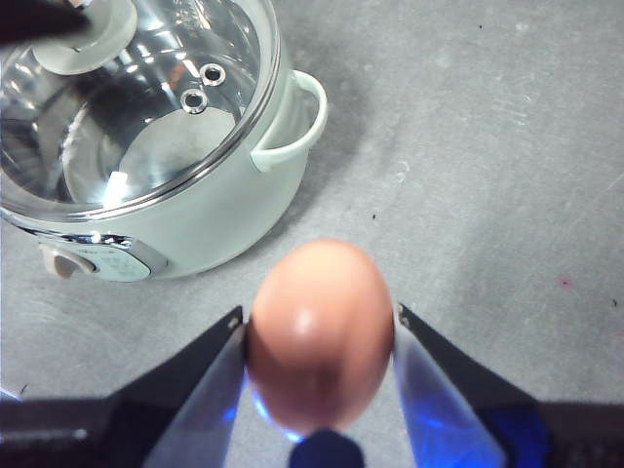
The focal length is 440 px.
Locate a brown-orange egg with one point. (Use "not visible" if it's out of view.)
[321, 332]
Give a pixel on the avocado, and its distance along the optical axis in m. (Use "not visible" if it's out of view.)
not visible
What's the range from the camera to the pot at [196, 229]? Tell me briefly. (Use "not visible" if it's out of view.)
Close to 0.308m.
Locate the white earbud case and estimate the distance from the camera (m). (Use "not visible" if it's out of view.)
not visible
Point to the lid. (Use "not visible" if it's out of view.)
[137, 128]
